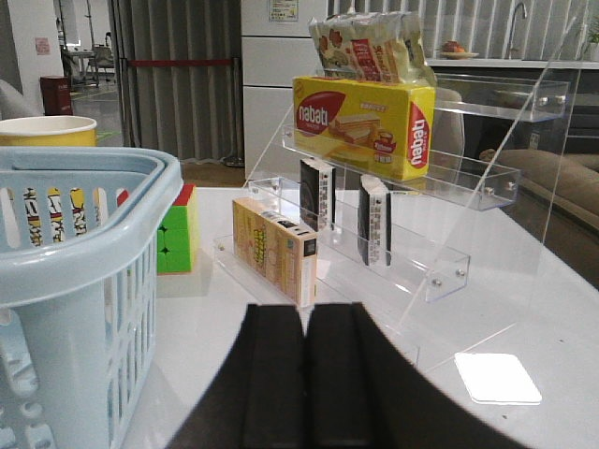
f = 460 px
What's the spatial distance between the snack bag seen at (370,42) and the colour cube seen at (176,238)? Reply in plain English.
The actual distance between the snack bag seen at (370,42) and the colour cube seen at (176,238) is close to 12.6 inches.
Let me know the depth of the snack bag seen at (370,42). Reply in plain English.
In camera coordinates, the snack bag seen at (370,42) has a depth of 20.0 inches.
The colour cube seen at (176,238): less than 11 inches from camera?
nope
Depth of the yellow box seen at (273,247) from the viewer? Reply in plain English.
Judging by eye, the yellow box seen at (273,247) is 20.5 inches from the camera.
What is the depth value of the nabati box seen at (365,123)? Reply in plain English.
The distance between the lens and the nabati box seen at (365,123) is 19.3 inches.
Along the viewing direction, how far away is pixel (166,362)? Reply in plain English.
The z-distance from the camera to pixel (166,362) is 16.7 inches.
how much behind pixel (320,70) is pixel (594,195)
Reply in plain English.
The difference in camera distance, pixel (594,195) minus pixel (320,70), is 22.1 inches.
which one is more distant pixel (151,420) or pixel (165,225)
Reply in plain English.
Comparing how far pixel (151,420) and pixel (165,225) are from the camera, the farther is pixel (165,225).
